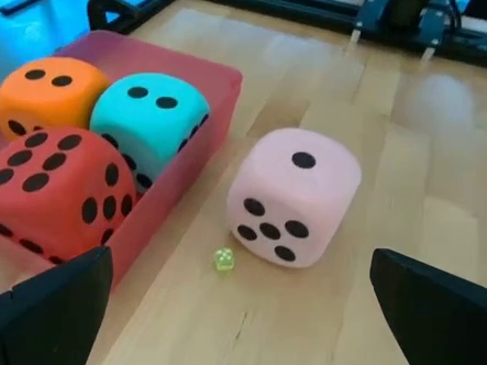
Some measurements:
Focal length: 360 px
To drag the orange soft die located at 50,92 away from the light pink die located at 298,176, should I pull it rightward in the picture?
No.
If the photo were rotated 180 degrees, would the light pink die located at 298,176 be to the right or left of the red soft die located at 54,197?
Left.
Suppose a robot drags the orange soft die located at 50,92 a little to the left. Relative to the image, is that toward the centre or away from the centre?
Away from the centre.
